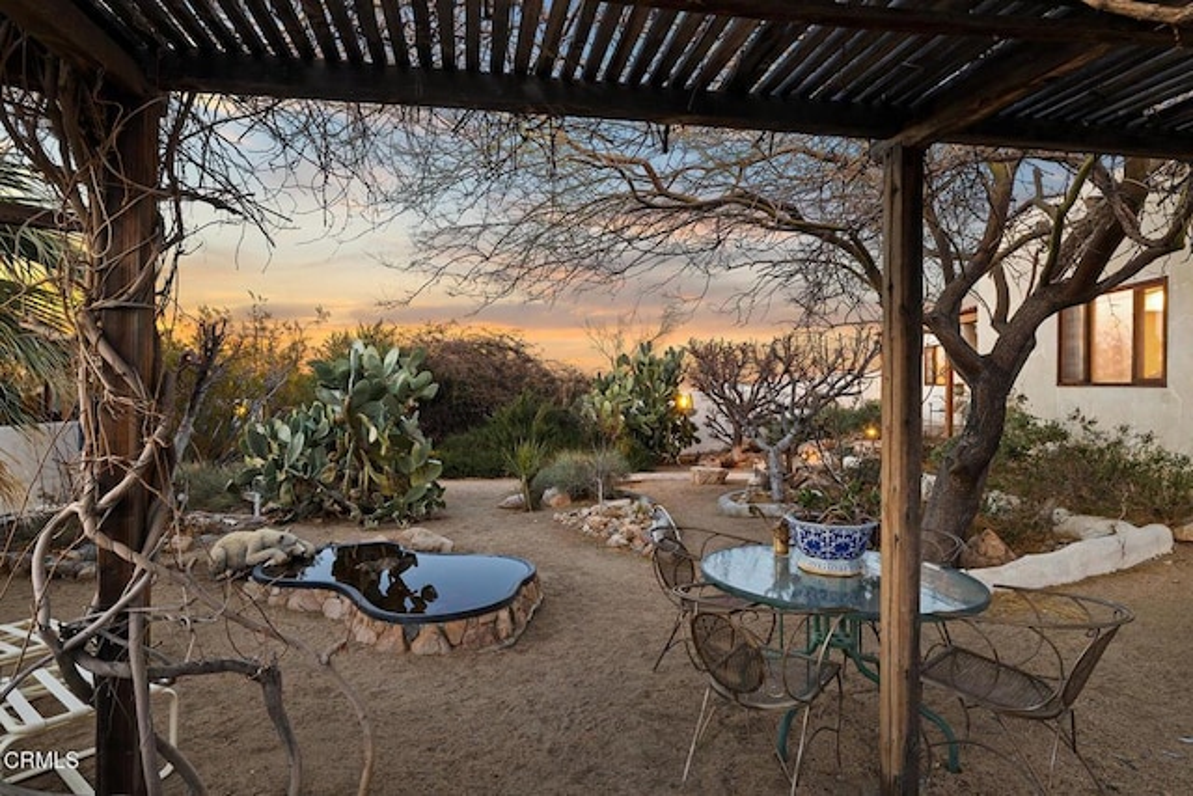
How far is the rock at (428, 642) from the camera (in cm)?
400.8
